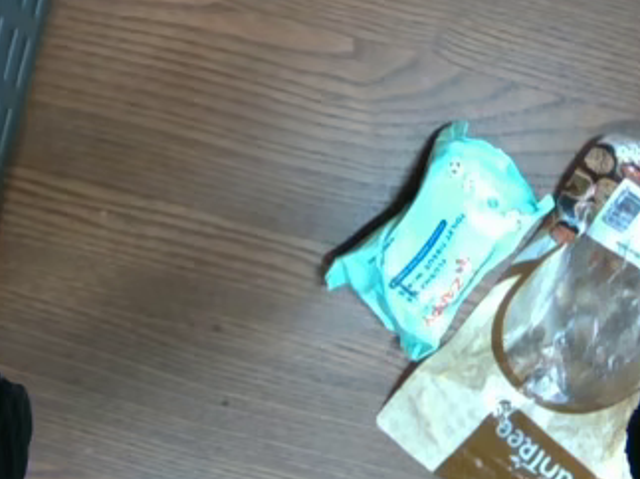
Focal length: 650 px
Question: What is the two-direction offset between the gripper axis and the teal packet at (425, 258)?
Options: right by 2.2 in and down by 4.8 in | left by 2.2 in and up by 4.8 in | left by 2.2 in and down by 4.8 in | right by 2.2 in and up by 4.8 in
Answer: right by 2.2 in and down by 4.8 in

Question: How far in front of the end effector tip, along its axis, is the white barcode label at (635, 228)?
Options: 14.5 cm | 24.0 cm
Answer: 24.0 cm

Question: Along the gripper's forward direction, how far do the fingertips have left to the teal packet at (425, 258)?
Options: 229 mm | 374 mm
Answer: 229 mm

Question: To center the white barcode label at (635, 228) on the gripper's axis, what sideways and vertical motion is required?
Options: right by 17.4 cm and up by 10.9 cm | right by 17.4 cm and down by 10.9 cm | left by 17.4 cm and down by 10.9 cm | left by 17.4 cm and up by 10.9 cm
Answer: right by 17.4 cm and down by 10.9 cm

